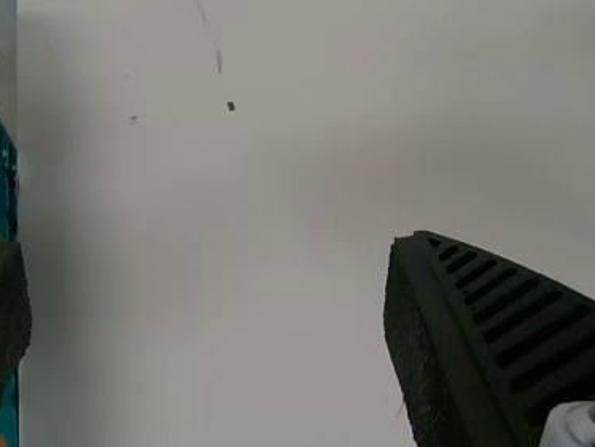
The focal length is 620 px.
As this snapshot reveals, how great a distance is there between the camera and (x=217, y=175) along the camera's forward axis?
13.54 inches

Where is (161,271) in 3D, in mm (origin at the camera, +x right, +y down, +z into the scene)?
(-71, 25, 322)

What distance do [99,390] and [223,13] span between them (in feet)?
0.786

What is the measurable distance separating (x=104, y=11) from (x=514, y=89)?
0.854 ft

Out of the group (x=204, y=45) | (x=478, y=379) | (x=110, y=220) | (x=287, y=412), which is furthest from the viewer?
(x=204, y=45)

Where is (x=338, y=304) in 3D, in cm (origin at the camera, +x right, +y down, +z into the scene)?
(2.0, 4.0, 31.5)

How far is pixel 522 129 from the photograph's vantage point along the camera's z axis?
0.355 m

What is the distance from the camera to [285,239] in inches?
12.96

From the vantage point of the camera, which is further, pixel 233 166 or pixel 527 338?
pixel 233 166

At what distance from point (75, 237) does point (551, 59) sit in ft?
0.962

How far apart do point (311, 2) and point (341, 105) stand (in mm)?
81

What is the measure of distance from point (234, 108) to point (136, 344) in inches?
5.72

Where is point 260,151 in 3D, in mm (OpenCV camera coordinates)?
(-22, -41, 350)

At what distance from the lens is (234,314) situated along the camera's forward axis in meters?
0.313

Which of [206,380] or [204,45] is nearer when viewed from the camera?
[206,380]

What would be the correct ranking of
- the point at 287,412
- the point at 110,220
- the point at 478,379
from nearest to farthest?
the point at 478,379 → the point at 287,412 → the point at 110,220

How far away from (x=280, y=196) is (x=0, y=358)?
0.791ft

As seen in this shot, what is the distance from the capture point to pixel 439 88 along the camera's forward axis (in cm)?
36.6

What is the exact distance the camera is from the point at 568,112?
35.9 centimetres

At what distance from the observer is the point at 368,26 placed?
0.385m

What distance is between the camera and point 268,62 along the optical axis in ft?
1.228

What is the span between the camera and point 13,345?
11.1 cm
